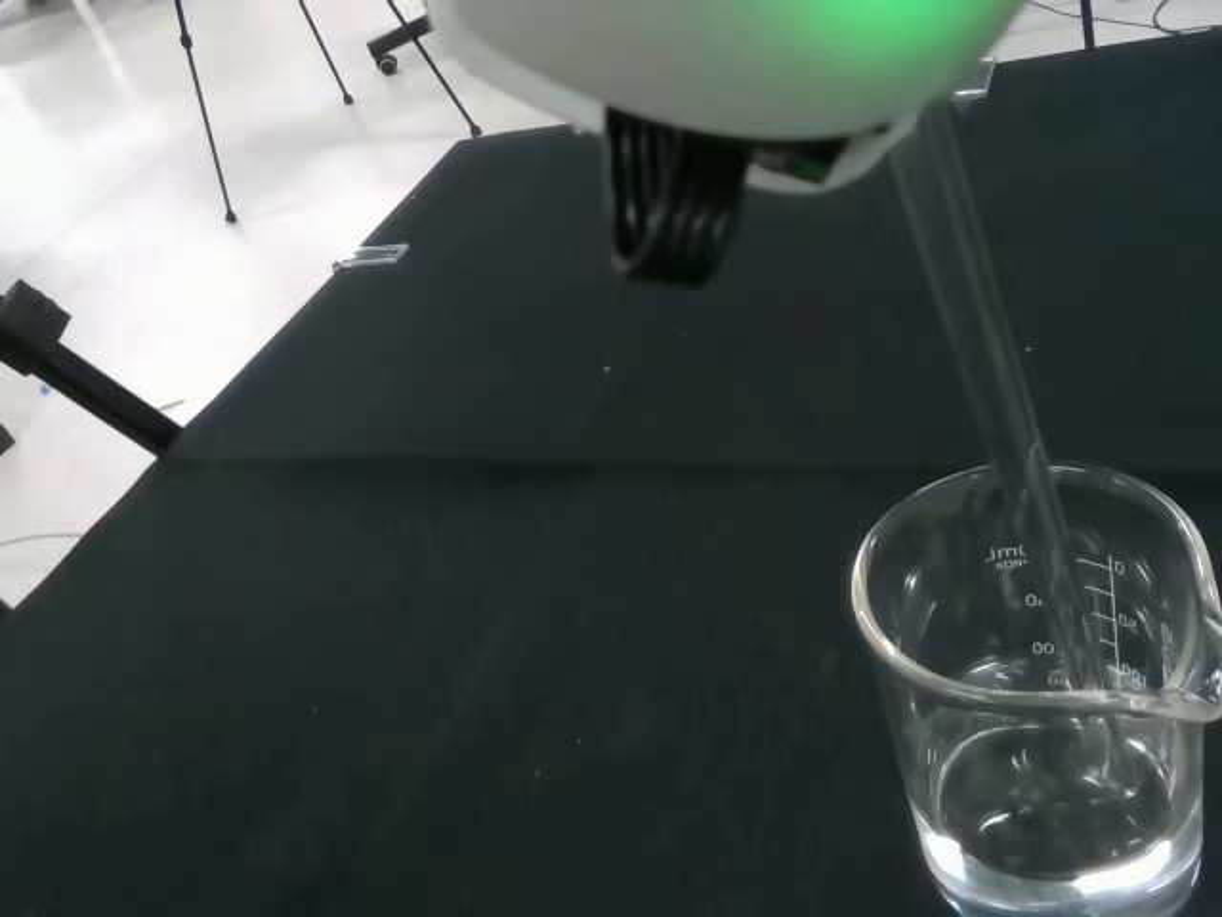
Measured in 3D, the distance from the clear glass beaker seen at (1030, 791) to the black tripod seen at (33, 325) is 49.9 cm.
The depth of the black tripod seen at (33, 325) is 56.9 cm.
